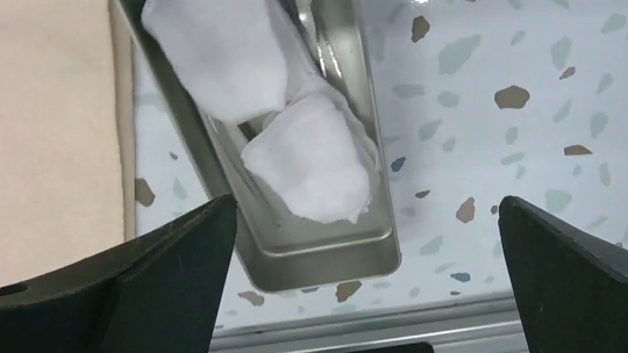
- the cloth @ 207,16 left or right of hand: left
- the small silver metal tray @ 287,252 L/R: left
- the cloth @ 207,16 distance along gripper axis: 7.1cm
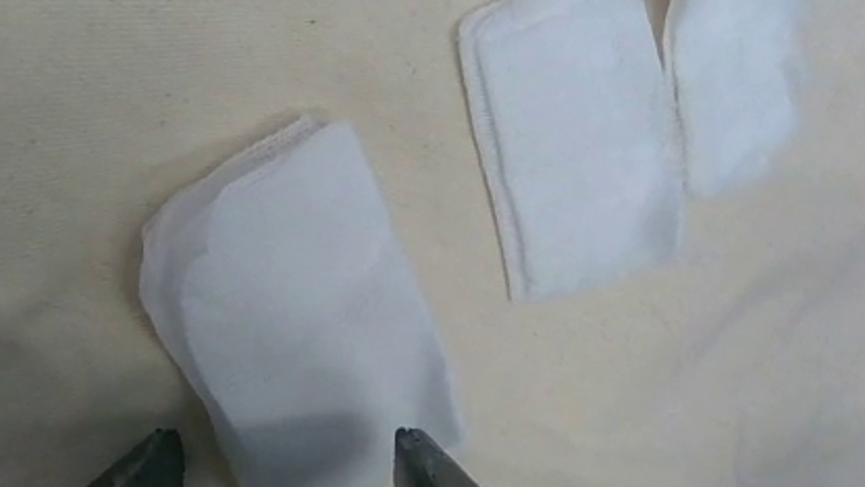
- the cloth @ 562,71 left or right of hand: right
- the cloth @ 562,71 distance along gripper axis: 7.7cm
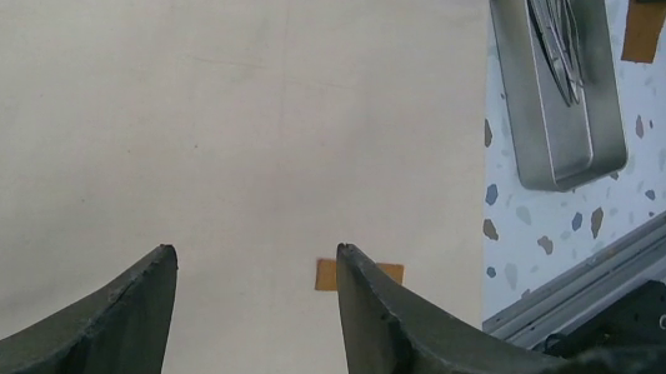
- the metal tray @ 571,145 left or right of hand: right
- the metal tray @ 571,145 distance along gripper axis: 19.4cm
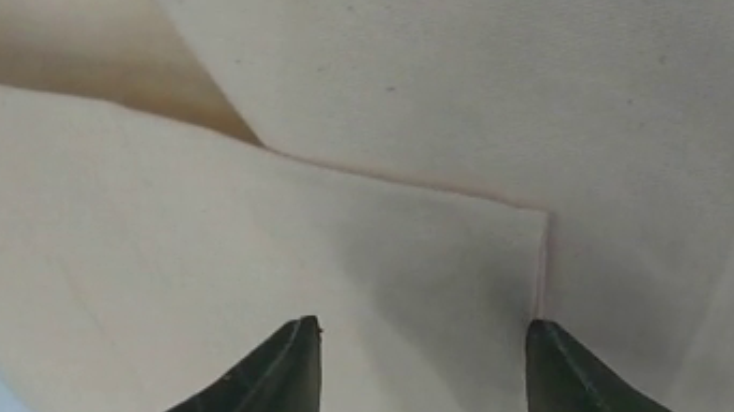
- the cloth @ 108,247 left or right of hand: left
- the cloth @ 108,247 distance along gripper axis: 5.7cm
